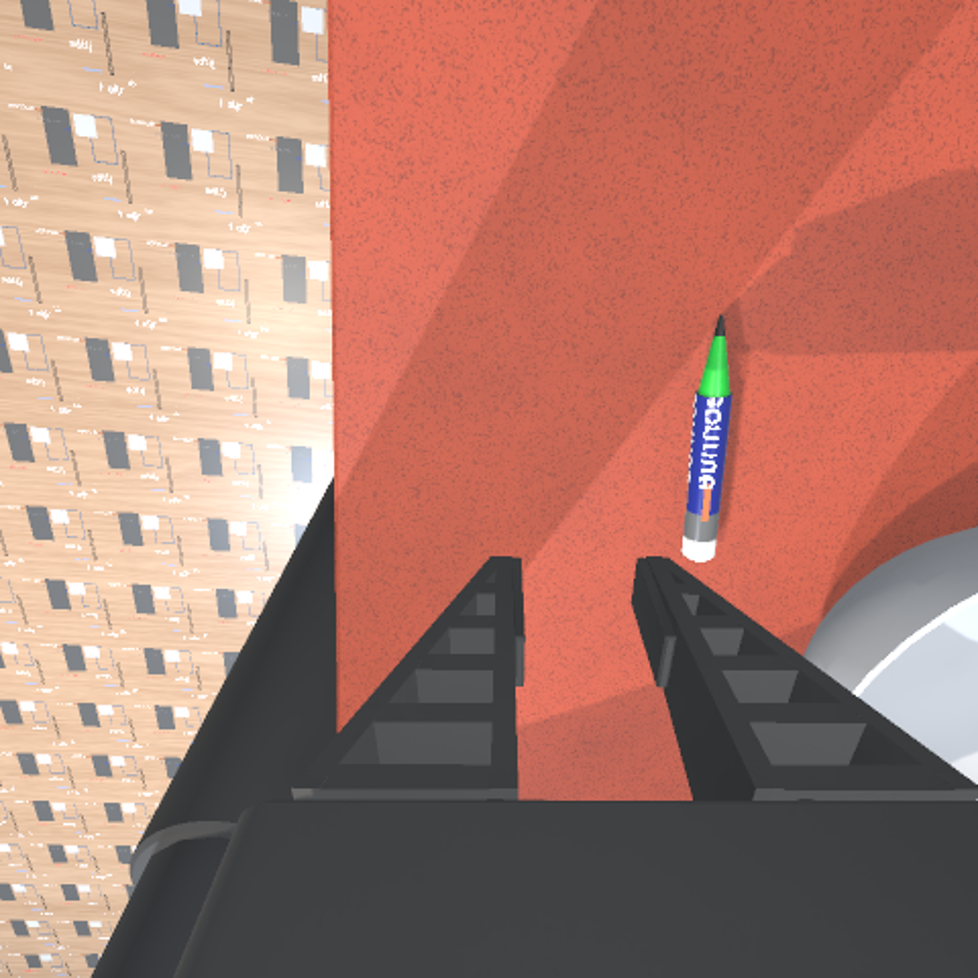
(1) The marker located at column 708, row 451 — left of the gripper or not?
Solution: no
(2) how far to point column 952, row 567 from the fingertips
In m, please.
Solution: Around 0.153 meters to point column 952, row 567.
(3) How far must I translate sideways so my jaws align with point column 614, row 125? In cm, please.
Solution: 1.9 centimeters to the right, roughly.
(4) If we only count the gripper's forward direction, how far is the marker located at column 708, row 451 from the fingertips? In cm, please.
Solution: Estimated 9.9 centimeters.
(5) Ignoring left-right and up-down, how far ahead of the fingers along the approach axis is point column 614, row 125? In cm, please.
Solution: Estimated 11.5 centimeters.
